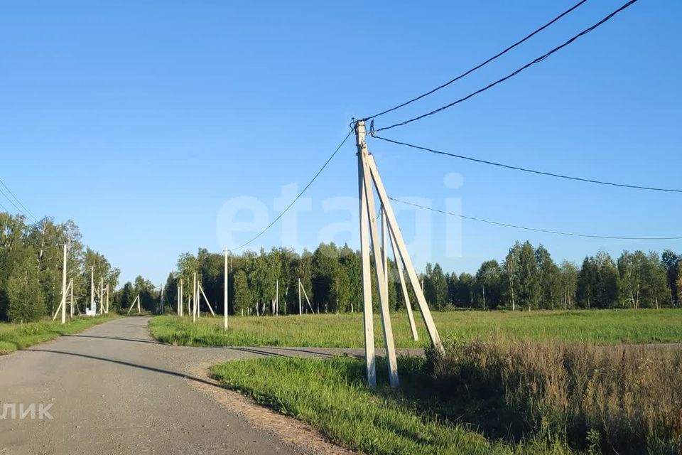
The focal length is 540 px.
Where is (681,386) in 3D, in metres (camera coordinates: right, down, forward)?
(5.33, 2.48, 8.48)

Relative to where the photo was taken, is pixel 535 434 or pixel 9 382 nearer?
pixel 535 434

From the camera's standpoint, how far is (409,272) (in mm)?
12367

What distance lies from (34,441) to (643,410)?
7913mm

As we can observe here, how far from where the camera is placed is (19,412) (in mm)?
8859

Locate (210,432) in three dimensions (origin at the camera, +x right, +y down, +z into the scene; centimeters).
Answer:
(-180, 283, 748)

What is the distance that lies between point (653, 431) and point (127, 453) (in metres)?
6.34

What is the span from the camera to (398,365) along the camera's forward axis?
47.1ft

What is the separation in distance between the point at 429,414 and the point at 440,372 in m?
2.06

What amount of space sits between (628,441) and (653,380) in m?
2.57

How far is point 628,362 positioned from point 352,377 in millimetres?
6284

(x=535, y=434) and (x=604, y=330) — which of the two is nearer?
(x=535, y=434)

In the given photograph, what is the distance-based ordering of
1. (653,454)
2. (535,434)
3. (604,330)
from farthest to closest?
(604,330) > (535,434) > (653,454)

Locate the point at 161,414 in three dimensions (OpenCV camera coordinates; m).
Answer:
(-2.89, 3.00, 8.73)

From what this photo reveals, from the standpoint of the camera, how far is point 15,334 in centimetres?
2742

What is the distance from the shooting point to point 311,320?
2036 inches

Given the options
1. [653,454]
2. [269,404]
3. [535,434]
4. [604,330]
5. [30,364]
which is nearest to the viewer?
[653,454]

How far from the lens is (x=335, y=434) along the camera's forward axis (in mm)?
7137

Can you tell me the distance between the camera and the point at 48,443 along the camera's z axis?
6926 millimetres

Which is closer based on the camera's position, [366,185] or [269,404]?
[269,404]

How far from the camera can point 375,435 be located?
7004 millimetres

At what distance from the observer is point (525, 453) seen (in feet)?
21.4

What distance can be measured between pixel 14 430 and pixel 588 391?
8.41 m
